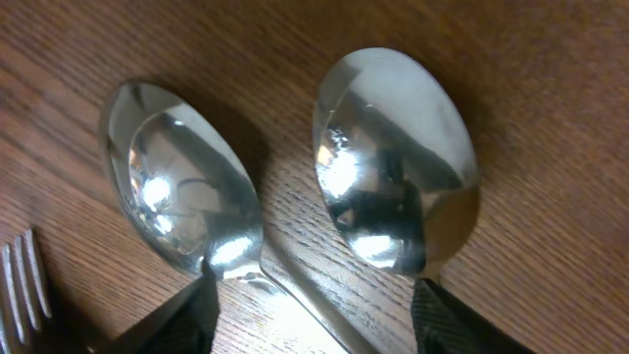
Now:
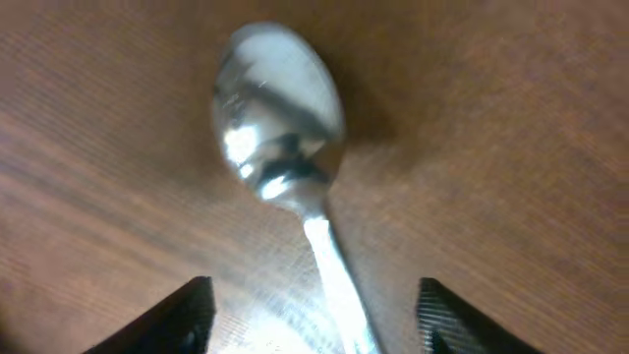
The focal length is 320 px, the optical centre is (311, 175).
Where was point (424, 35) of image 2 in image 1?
out of view
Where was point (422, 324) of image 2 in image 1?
on the gripper
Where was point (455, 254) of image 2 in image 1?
[603, 306]
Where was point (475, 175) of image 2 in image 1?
out of view
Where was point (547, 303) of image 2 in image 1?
out of view
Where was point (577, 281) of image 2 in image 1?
out of view
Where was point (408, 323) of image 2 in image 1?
out of view
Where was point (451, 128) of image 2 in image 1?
out of view
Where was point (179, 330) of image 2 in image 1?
on the gripper
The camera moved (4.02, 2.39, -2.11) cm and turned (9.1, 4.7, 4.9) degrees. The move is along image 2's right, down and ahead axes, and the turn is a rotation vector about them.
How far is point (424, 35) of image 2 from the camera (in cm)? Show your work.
In image 1: out of view, so can't triangulate
Estimated depth ≈ 12.0 cm
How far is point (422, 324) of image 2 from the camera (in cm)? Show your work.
In image 1: it moves with the camera, so can't triangulate
Estimated depth ≈ 9.0 cm
